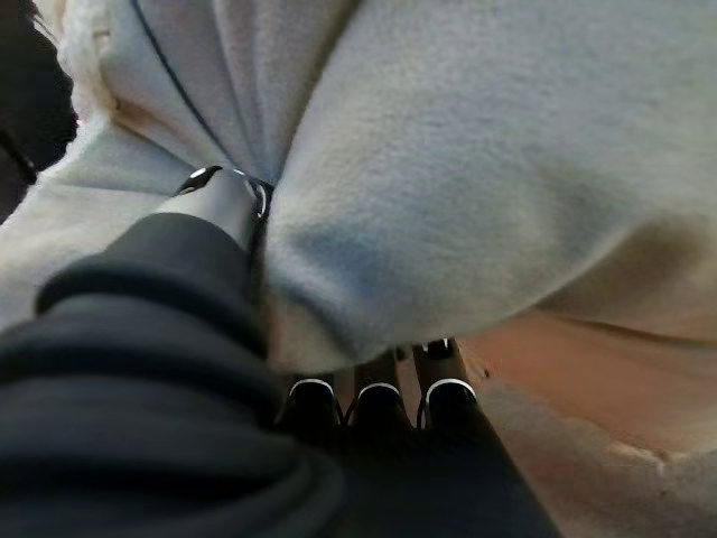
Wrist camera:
the surface at 385,127 distance from viewpoint: 6 centimeters
the surface at 352,336 depth from viewpoint: 8 centimeters
the surface at 65,232 distance from lens: 9 centimeters
